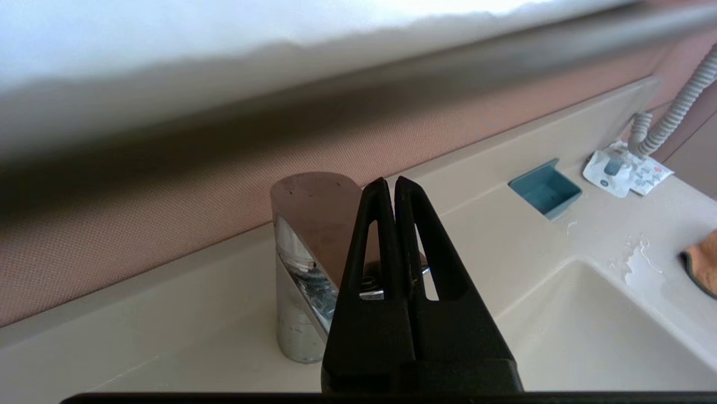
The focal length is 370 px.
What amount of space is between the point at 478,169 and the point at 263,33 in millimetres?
283

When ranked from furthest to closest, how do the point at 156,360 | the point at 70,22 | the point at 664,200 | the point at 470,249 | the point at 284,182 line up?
the point at 664,200 > the point at 470,249 > the point at 156,360 > the point at 284,182 > the point at 70,22

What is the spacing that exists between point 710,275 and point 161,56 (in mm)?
611

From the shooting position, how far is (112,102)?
173mm

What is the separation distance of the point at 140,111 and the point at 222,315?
0.565 feet

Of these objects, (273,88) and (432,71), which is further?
(432,71)

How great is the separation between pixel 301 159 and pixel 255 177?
0.035m

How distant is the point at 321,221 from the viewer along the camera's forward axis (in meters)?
0.171

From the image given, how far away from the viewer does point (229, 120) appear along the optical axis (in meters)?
0.214

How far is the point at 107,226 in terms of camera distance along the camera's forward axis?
21.2cm

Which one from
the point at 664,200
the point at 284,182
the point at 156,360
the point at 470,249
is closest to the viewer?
the point at 284,182

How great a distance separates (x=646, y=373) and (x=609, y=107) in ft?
1.178

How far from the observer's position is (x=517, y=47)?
0.330 m

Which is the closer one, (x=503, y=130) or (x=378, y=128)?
(x=378, y=128)

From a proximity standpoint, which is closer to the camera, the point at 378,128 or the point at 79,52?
the point at 79,52

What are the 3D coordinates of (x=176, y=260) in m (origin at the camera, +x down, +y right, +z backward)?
(0.037, -0.128, -0.256)

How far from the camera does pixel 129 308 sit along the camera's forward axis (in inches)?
9.34

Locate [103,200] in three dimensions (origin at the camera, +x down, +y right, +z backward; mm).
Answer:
(-4, -142, -201)

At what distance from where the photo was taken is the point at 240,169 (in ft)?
0.794

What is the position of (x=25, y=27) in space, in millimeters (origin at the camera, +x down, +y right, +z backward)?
(-69, -129, -140)

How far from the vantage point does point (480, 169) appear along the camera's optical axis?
0.404 m

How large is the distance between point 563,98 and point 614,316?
0.259 metres

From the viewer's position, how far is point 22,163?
16.7 cm
